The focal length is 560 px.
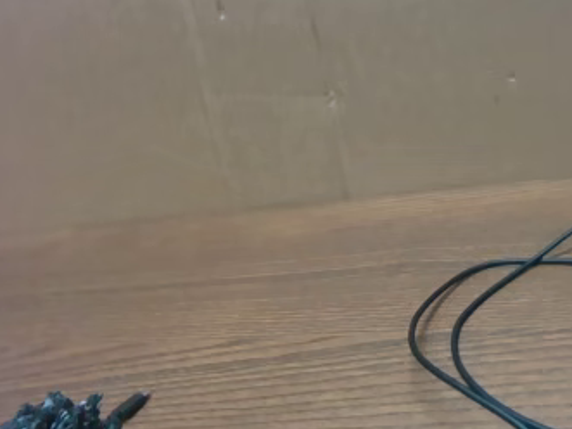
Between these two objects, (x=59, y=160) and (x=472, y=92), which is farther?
(x=59, y=160)

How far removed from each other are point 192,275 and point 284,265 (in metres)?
0.096

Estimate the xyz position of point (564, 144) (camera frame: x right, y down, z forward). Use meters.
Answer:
(0.294, -0.074, 0.556)

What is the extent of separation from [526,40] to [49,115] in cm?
56.2

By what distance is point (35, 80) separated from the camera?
0.717 metres

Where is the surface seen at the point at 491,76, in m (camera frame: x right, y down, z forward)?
(0.211, -0.141, 0.552)

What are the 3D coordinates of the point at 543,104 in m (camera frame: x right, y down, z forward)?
(0.266, -0.114, 0.547)

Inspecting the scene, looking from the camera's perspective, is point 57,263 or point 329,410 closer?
point 329,410

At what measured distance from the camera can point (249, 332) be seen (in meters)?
0.458

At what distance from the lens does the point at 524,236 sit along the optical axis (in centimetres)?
48.1

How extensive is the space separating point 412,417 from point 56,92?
23.00 inches

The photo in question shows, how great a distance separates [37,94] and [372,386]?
22.28 inches

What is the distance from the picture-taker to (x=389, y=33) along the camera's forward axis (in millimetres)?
567

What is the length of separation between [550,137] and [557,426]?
35.5 centimetres

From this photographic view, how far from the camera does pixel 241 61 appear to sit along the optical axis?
62.9cm

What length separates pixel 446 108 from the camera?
0.580 meters

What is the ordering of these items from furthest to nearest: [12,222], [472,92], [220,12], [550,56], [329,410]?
[12,222] → [220,12] → [472,92] → [550,56] → [329,410]

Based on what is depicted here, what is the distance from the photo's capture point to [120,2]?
2.115 ft

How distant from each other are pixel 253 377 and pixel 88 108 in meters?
0.443

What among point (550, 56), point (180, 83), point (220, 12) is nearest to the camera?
point (550, 56)

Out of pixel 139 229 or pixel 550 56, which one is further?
pixel 139 229

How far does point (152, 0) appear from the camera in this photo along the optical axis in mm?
632

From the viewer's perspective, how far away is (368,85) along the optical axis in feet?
1.956
